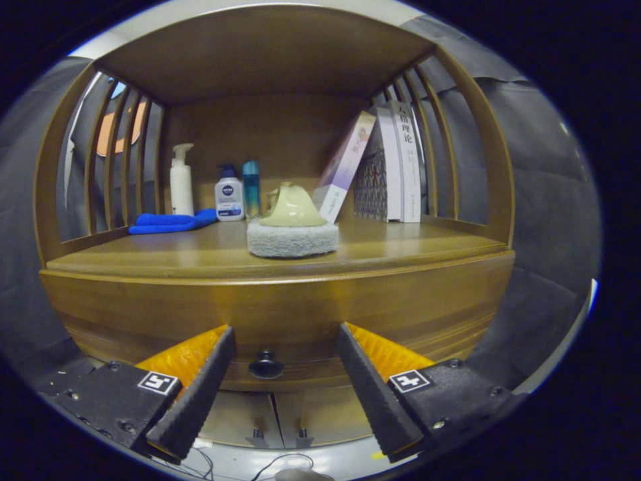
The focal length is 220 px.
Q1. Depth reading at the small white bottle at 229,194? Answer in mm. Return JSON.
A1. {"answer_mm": 406}

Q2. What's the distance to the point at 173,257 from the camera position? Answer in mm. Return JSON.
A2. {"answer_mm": 145}

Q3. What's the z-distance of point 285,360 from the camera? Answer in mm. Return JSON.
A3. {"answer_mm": 138}

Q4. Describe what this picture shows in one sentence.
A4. A fisheye view shows a two-jawed gripper in front of a wooden cabinet whose open shelf holds bottles, books, a blue cloth and a brush-like item with a pale top.

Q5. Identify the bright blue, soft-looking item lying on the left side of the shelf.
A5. It is a folded blue cloth.

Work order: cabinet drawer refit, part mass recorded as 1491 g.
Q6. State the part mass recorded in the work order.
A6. 1491 g

